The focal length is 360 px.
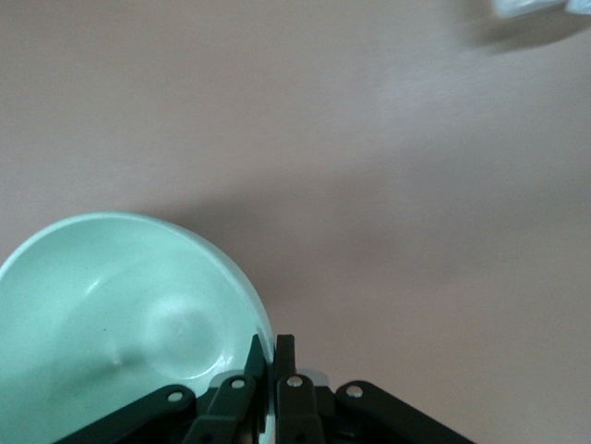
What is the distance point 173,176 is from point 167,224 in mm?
222

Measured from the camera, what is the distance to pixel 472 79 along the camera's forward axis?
32.0 centimetres

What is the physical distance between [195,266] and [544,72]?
33.7cm

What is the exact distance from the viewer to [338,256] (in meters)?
0.356

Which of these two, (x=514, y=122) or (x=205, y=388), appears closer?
(x=205, y=388)

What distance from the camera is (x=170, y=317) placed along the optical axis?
189 mm

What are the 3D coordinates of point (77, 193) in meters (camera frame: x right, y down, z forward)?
(-0.235, -0.032, 0.377)

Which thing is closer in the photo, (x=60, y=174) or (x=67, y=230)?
(x=67, y=230)

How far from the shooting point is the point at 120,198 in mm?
373

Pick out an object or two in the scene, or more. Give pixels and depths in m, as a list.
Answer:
- bowl (120, 304): 0.182 m

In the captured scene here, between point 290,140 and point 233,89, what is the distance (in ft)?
0.235

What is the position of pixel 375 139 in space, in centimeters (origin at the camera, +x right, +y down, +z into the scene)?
(7.2, -7.8, 33.0)

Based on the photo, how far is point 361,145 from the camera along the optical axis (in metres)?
0.332

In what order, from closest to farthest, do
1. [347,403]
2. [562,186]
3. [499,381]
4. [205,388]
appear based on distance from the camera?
[347,403] < [205,388] < [562,186] < [499,381]

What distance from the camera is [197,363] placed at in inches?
7.54

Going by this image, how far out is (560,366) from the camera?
1.136 ft

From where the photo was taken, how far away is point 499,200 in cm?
32.8

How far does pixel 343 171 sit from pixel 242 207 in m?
0.106
